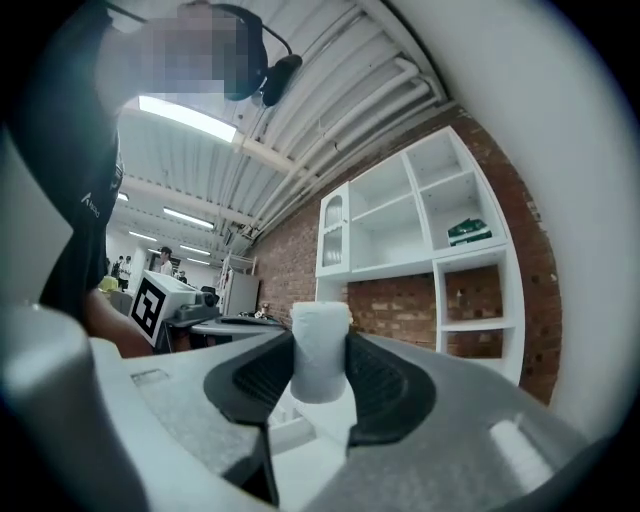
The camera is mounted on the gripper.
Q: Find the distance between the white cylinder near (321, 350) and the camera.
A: Approximately 10 cm.
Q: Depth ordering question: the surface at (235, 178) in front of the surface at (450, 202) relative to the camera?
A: No
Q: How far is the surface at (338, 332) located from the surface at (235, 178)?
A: I get 310 cm.
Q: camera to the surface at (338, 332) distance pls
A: Somewhere near 10 cm.
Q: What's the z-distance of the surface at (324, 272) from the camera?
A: The camera is 99 cm from the surface at (324, 272).
